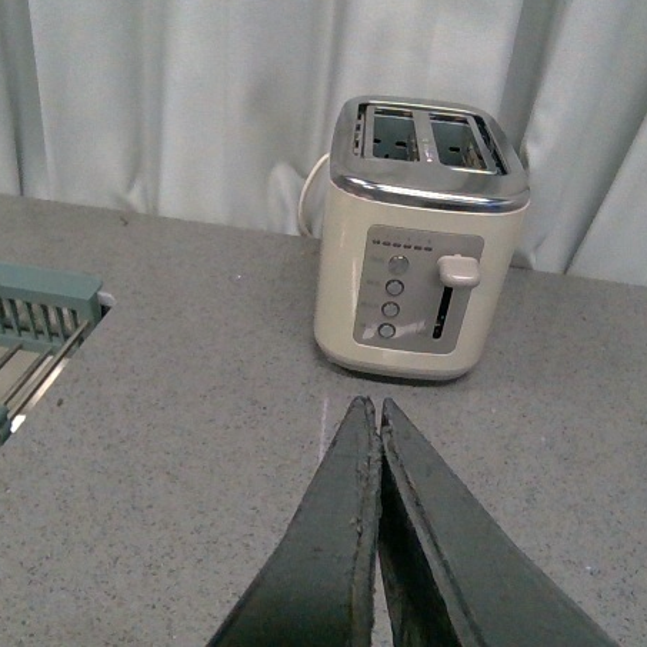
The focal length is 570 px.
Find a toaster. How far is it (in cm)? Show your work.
Pixel: (442, 269)
Edge pixels: (323, 229), (512, 248)
Span in pixels = √((512 − 323)² + (248 − 229)²) = 190 px
Actual span ≈ 14.1 cm
Distance from the camera = focal length × actual span / span in pixels = 570 × 14.1 / 190 = 42.3 cm
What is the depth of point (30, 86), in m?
0.685
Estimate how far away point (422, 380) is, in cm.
50.9
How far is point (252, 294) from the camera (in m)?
0.603
